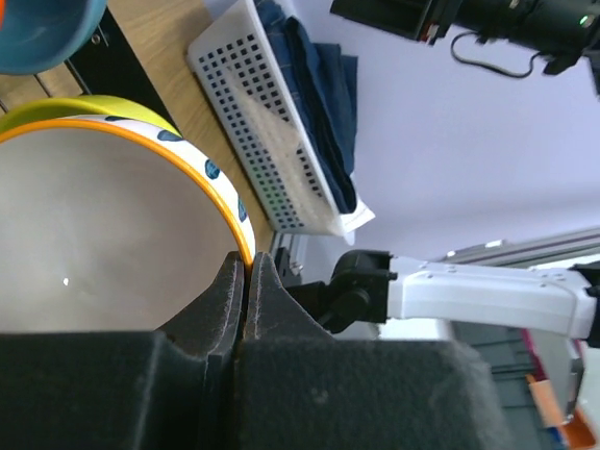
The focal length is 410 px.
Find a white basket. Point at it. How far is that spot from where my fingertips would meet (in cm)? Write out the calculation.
Where the fingertips would meet: pixel (251, 262), depth ≈ 14.9 cm
White basket: pixel (232, 60), depth ≈ 44.6 cm
Ahead = object depth − fingertip depth = 44.6 − 14.9 = 29.7 cm
Right of the fingertips ≈ -3.4 cm
Down from the fingertips ≈ -18.4 cm
Total distance = √(ahead² + right² + down²) = √(29.7² + (-3.4)² + (-18.4)²) = 35.1 cm
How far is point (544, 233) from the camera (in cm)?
72.8
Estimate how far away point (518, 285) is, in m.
0.416
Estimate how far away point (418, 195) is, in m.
0.742
